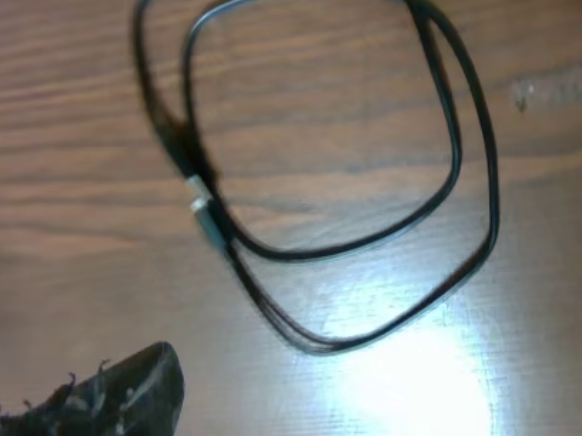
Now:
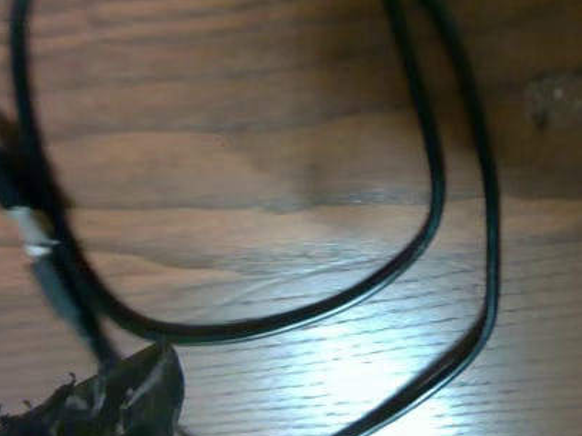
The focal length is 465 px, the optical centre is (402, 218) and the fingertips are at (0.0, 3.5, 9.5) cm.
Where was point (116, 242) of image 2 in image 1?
[247, 198]
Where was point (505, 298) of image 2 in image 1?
[503, 224]
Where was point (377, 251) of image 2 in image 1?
[418, 196]
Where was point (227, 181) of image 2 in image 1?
[320, 155]
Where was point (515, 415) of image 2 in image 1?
[513, 303]
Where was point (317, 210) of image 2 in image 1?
[379, 171]
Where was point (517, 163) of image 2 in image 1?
[507, 134]
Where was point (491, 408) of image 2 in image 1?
[496, 298]
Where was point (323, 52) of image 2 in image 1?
[380, 68]
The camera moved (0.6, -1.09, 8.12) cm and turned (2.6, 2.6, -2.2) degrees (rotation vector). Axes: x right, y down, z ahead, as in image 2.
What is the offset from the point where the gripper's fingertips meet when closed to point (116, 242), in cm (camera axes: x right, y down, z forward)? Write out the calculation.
In image 1: (247, 198)
Lens distortion: small
Corrected for the turn = (247, 198) rotated by (-2.6, -2.6, 2.2) degrees = (224, 213)
Disparity in x = 224 - 116 = 108 px
Pixels from centre = 224 - 402 = -178 px
Depth = (focal length * move right - pixels from centre * move ahead) / disparity = (465 * 0.6 - (-178) * 8.12) / 108 = (279 - (-1445.36)) / 108 = 1724.36 / 108 = 16.0 cm
Right of the camera ~ -10.0 cm
Down from the camera ~ 0.9 cm
Offset = (right, down, depth) - fingertips = (-10.0, 0.9, 16.0) - (0.0, 3.5, 9.5) = (-10.0, -2.6, 6.5) cm
Between the fingers? no
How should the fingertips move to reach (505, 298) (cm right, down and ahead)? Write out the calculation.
In image 1: (503, 224)
Lens distortion: small
Corrected for the turn = (503, 224) rotated by (-2.6, -2.6, 2.2) degrees = (481, 248)
Disparity in y = 248 - 298 = -50 px
Pixels from centre = 248 - 218 = 30 px
Depth = (focal length * move down - pixels from centre * move ahead) / disparity = (465 * (-1.09) - 30 * 8.12) / (-50) = (-506.85 - 243.6) / (-50) = -750.45 / (-50) = 15.0 cm
Right of the camera = (x - centre x) * depth / focal length = (505 - 402) * 15.0 / 465 = 3.3 cm
Down from the camera = (y - centre y) * depth / focal length = (298 - 218) * 15.0 / 465 = 2.6 cm
Offset = (right, down, depth) - fingertips = (3.3, 2.6, 15.0) - (0.0, 3.5, 9.5) = (3.3, -0.9, 5.5) cm
Between the fingers? no
